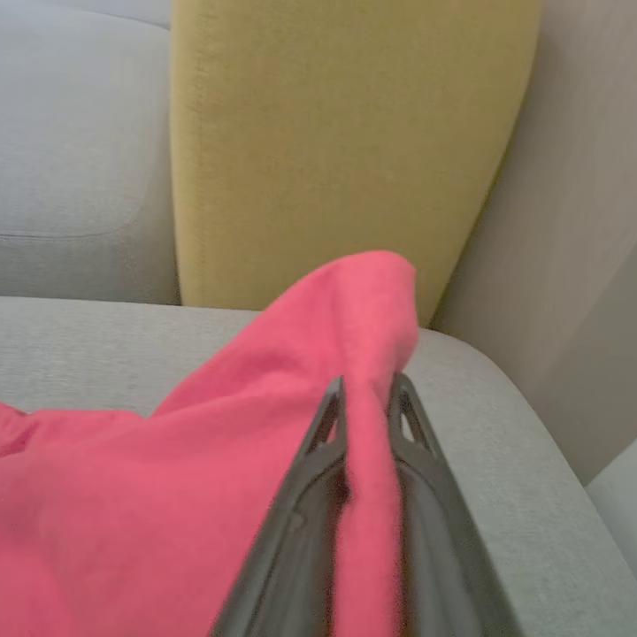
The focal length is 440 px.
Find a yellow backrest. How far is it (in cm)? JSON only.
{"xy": [347, 133], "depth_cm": 36.1}
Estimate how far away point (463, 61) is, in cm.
34.6
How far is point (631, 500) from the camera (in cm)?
56.3
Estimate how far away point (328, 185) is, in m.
0.389
